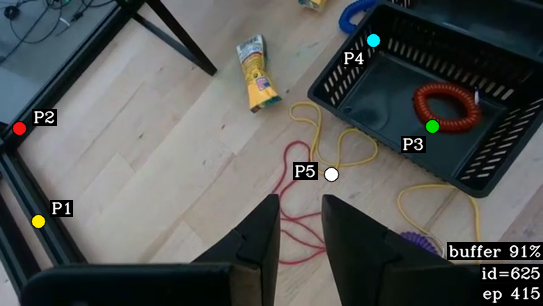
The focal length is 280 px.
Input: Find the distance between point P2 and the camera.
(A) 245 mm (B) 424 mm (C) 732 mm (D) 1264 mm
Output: B
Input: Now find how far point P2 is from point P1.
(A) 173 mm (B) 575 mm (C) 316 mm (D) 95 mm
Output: A
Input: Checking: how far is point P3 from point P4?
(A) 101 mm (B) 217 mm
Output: A
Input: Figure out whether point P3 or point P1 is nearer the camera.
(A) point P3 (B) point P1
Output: A
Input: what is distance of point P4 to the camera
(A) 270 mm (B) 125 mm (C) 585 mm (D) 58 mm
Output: A
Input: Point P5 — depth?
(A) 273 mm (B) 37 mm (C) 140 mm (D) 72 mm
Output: A
